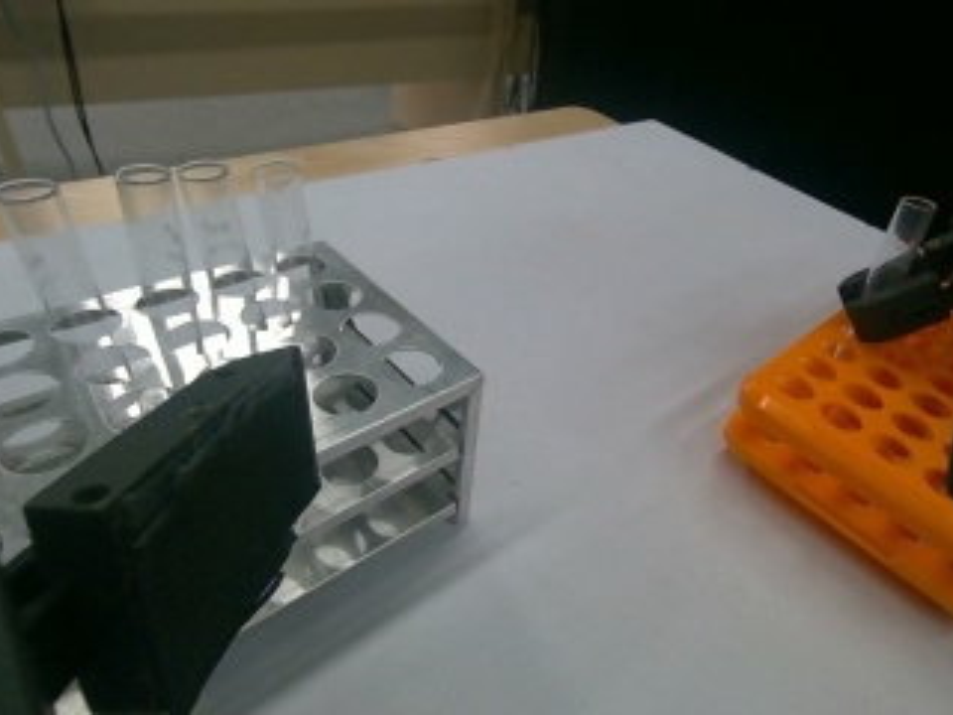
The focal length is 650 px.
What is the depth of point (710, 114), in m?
1.365
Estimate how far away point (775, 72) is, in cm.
122.1
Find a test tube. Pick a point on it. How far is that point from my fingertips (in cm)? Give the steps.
Where the fingertips would meet: at (619, 369), depth ≈ 11.2 cm
Test tube: at (31, 201), depth ≈ 17.0 cm
Forward = object depth − fingertip depth = 17.0 − 11.2 = 5.8 cm
Right of the fingertips ≈ -15.1 cm
Down from the fingertips ≈ -4.4 cm
Total distance = √(forward² + right² + down²) = √(5.8² + (-15.1)² + (-4.4)²) = 16.8 cm
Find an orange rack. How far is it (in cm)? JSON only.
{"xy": [841, 424], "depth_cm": 27.1}
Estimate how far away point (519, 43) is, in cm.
180.7
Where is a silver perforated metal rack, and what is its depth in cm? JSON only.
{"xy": [40, 388], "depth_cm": 17.7}
